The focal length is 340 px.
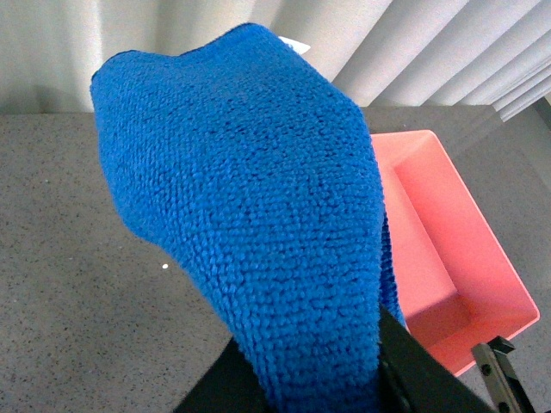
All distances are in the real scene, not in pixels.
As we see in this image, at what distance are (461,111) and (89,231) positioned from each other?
938 millimetres

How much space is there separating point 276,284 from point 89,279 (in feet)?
1.224

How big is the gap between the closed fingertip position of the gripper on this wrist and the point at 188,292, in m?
0.337

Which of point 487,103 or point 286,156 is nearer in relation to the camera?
point 286,156

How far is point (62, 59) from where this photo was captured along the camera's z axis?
0.401 m

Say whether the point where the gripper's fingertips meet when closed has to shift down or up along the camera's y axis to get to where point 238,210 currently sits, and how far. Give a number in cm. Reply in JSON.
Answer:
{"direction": "up", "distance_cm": 2.2}

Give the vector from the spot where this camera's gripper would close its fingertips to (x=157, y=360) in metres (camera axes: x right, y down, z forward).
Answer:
(-0.135, 0.137, 0.262)

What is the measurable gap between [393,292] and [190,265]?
0.055 metres

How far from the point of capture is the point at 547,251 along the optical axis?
30.11 inches

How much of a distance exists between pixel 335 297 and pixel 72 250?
0.394 metres

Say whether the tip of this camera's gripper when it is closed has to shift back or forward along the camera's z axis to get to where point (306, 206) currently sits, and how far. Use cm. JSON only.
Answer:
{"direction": "back", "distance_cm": 2.5}

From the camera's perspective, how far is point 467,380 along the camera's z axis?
1.688 ft

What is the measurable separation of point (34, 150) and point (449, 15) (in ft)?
2.094

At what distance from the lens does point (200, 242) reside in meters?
0.075

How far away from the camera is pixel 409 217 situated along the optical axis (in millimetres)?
627

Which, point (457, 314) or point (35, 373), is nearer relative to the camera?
point (35, 373)

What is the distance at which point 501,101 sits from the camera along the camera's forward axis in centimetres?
101.5

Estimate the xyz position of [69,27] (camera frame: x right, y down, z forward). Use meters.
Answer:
(-0.220, -0.196, 0.363)

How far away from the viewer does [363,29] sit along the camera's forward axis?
1.659 ft

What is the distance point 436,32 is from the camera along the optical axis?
1.882ft

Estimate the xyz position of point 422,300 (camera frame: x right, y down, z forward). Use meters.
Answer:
(0.235, 0.143, 0.547)

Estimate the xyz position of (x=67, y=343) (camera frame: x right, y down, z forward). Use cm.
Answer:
(-20.7, 13.2, 33.9)

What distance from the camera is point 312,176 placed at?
8.1cm

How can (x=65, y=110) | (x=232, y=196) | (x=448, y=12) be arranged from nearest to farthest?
1. (x=232, y=196)
2. (x=65, y=110)
3. (x=448, y=12)

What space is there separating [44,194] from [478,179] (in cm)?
83.7

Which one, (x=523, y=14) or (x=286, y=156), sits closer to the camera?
(x=286, y=156)

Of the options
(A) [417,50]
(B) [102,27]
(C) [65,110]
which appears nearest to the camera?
(B) [102,27]
